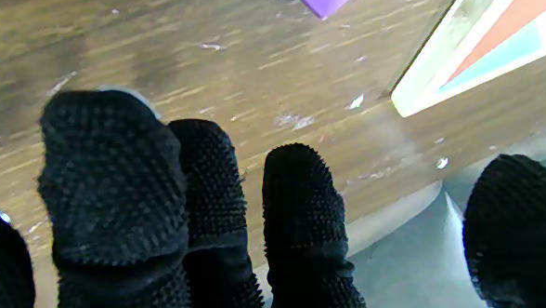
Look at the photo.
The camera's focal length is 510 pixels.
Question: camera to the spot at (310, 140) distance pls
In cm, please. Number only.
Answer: 23.9

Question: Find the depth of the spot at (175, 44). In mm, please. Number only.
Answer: 125

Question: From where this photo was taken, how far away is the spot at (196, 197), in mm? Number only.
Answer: 102

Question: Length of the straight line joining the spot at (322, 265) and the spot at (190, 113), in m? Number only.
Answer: 0.068

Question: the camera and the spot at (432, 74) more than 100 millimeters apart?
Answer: yes

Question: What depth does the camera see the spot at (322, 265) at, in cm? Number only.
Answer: 11.6

